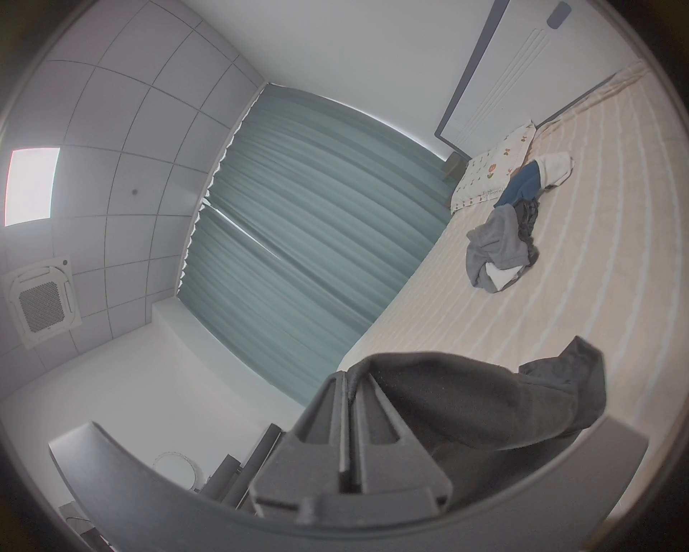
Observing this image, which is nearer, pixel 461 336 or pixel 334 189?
pixel 461 336

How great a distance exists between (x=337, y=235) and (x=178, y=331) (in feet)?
8.49

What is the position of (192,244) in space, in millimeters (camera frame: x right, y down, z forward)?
(-2111, -440, 2140)

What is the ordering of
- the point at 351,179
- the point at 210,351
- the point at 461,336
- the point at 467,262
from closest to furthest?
the point at 461,336 < the point at 467,262 < the point at 351,179 < the point at 210,351

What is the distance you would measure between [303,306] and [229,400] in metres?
1.68

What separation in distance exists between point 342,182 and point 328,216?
348 millimetres

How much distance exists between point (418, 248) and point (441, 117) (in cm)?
106.5

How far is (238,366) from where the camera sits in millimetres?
2254

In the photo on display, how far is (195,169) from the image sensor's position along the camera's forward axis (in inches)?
63.51

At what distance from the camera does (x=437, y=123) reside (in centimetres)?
100.4

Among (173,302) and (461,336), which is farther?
(173,302)

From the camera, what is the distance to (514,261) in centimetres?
34.7

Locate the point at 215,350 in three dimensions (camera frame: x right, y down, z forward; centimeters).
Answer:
(-182.2, 105.1, 221.2)

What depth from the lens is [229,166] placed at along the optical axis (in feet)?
5.93

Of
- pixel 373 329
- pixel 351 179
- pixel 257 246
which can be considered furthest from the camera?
pixel 257 246

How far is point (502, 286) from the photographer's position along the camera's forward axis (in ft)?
1.29

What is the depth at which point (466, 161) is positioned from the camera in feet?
3.74

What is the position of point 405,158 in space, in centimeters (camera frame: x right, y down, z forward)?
(56.5, -108.0, 148.0)

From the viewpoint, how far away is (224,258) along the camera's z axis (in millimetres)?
2055

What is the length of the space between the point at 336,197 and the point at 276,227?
70.3 centimetres

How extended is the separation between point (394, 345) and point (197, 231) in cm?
271.4

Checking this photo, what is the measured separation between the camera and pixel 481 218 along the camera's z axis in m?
0.74

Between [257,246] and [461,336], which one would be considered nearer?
[461,336]
